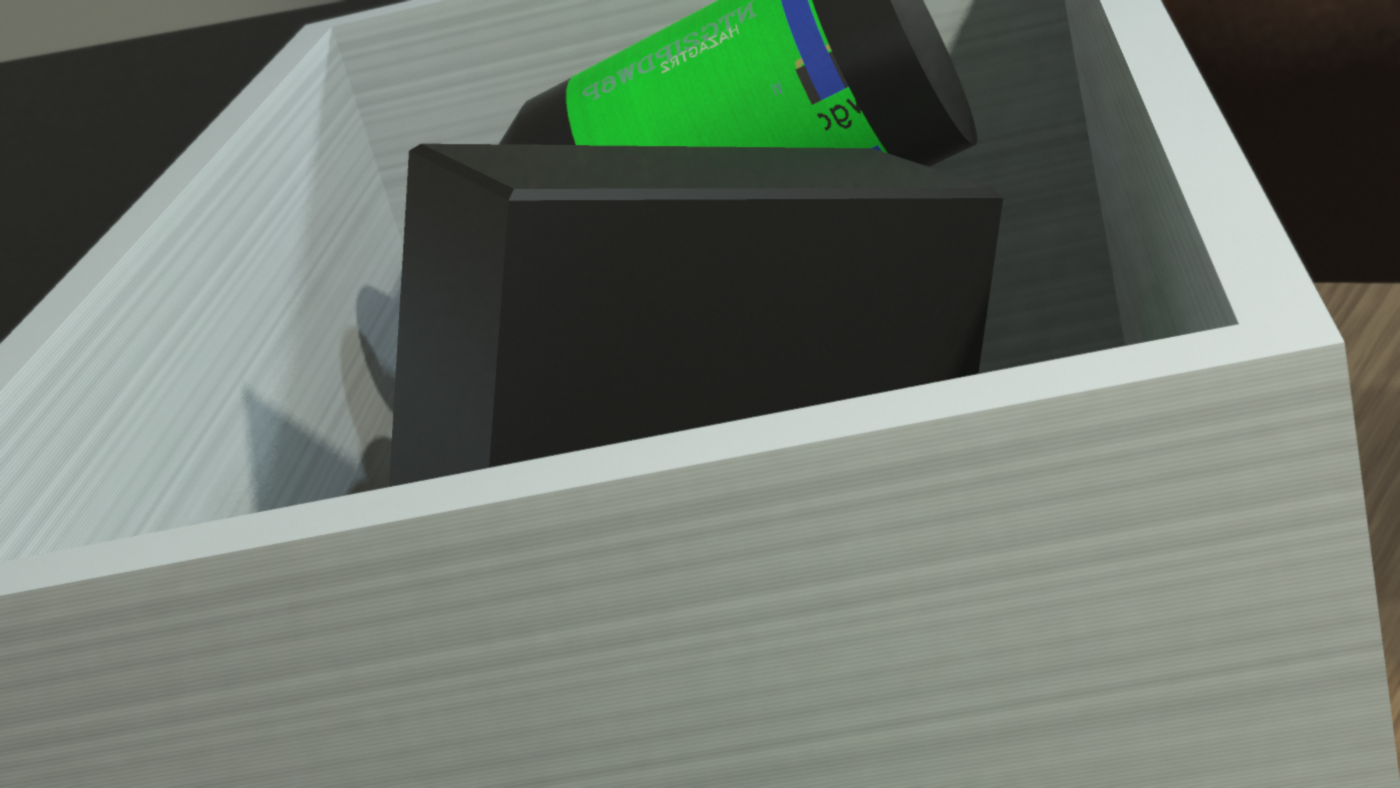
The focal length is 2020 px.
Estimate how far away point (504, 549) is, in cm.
23.7
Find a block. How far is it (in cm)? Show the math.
Location: (670, 292)
Opposite edges: (399, 314), (985, 320)
Size in pixels = √((985 − 399)² + (320 − 314)²) = 586 px
True size ≈ 10.2 cm
Depth = focal length × true size ÷ size in pixels = 2020 × 10.2 ÷ 586 = 35.2 cm
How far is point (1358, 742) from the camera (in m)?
0.240
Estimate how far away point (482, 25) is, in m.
0.509
